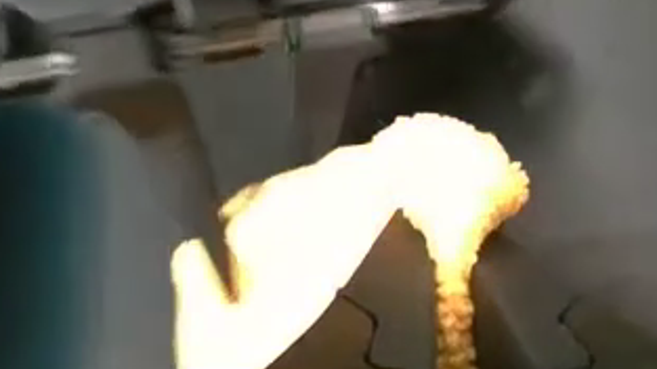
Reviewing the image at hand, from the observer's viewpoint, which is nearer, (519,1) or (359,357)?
(359,357)

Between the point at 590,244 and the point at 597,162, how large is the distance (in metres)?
0.03

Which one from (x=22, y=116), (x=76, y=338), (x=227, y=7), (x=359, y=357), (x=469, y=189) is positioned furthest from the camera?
(x=22, y=116)

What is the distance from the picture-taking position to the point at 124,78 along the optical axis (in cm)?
20.5

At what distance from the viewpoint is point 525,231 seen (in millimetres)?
217

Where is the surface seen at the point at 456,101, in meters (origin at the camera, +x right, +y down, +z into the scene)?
(0.047, -0.030, 0.242)

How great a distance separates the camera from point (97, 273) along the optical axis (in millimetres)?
309

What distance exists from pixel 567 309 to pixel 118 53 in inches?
6.71

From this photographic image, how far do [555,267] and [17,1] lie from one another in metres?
0.35

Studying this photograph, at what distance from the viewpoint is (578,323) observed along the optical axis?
6.8 centimetres

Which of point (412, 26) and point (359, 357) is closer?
point (359, 357)

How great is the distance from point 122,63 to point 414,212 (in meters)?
0.14

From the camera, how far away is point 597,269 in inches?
7.96

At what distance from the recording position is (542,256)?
212mm

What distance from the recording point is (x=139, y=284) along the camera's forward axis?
29.5 cm

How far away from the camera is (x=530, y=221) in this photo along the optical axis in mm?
217

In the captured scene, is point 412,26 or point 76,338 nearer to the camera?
point 412,26

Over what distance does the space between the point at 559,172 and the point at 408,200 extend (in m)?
0.13

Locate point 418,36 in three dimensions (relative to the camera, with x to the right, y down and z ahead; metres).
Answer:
(0.033, -0.053, 0.239)

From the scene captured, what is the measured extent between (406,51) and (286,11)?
0.185 feet

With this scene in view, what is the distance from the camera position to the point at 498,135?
0.758ft

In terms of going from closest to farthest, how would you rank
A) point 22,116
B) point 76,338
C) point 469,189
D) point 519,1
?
point 469,189 < point 519,1 < point 76,338 < point 22,116

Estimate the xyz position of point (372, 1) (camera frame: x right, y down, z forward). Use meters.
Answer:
(0.015, -0.063, 0.228)
